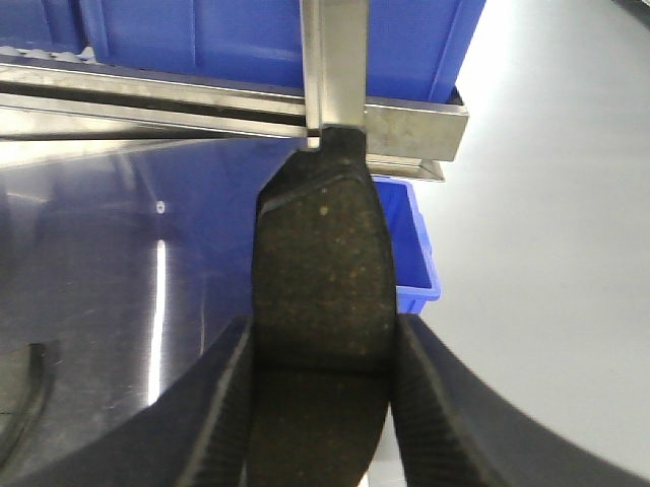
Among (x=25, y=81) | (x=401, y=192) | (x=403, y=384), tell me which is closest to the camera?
(x=403, y=384)

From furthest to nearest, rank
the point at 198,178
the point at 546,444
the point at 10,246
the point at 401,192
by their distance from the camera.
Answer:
the point at 401,192 > the point at 198,178 > the point at 10,246 > the point at 546,444

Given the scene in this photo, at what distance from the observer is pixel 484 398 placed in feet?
0.268

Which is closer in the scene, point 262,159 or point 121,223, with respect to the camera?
point 121,223

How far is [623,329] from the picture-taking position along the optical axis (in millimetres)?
1453

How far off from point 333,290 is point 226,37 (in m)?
0.539

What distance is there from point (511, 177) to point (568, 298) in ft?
2.014

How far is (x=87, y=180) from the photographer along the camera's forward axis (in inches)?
19.80

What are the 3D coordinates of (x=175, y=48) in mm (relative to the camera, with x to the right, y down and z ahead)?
(-176, -211, 594)

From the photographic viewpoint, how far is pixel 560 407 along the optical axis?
1282 mm

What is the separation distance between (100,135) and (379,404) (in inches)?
21.18

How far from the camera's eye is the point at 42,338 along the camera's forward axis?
1.181ft

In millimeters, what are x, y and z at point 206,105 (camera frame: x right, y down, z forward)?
(-140, -146, 596)

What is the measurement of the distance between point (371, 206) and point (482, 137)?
223.6 cm

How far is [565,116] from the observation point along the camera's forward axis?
2.327 meters

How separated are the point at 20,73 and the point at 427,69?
1.535 feet

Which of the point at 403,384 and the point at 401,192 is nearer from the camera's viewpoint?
the point at 403,384

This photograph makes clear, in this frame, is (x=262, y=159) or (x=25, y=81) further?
(x=25, y=81)

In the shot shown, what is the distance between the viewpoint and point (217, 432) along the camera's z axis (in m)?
0.077

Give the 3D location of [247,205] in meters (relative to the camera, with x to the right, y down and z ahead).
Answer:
(-0.074, -0.021, 0.474)

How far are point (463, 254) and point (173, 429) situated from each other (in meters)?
1.675

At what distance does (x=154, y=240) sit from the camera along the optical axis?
436 mm

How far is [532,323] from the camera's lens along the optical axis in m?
1.472
